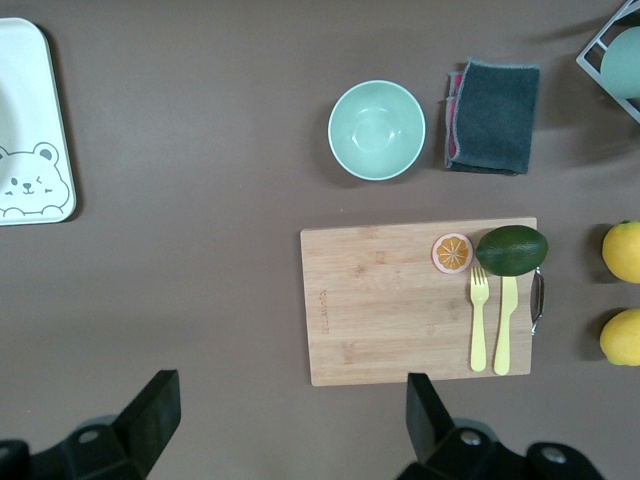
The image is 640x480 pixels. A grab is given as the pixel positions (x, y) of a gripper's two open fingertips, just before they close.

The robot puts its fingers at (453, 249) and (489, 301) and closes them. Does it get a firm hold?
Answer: No

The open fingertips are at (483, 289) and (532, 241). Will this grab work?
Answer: No

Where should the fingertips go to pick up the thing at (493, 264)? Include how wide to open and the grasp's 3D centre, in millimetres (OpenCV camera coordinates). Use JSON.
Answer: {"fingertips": [[495, 219], [519, 278]], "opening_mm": 88, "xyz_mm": [245, 10, 509]}

